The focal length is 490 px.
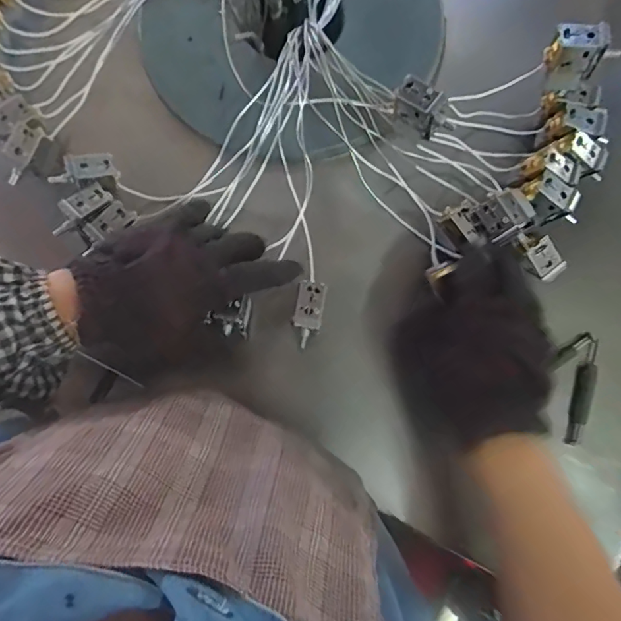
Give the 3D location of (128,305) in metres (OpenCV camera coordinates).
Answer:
(-0.123, -0.003, 0.327)

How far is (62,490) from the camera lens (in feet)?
0.755

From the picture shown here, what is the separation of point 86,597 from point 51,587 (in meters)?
0.013

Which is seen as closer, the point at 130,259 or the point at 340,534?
the point at 340,534

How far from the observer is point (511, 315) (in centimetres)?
35.8

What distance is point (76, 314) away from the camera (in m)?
0.315

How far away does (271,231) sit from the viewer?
0.463 metres

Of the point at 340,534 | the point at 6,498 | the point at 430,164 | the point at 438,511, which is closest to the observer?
the point at 6,498

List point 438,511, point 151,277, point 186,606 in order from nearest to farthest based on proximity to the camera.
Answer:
point 186,606
point 151,277
point 438,511

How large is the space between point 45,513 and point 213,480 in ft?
0.295

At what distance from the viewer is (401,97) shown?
38.8cm

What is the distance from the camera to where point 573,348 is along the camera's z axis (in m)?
0.440

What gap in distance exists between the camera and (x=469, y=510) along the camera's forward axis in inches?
16.27

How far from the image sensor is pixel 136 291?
0.331 meters

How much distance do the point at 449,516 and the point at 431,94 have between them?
0.349 m

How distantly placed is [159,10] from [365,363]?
43.4 centimetres

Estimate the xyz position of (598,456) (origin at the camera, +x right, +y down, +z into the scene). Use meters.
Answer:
(0.262, 0.133, 0.443)

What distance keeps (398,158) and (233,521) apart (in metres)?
0.369

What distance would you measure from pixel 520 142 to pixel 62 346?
44.6 cm

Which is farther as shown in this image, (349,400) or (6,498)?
(349,400)

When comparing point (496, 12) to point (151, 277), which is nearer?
point (151, 277)

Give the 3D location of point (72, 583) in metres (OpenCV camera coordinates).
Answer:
(-0.090, 0.103, 0.184)

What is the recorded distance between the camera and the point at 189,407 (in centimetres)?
32.1
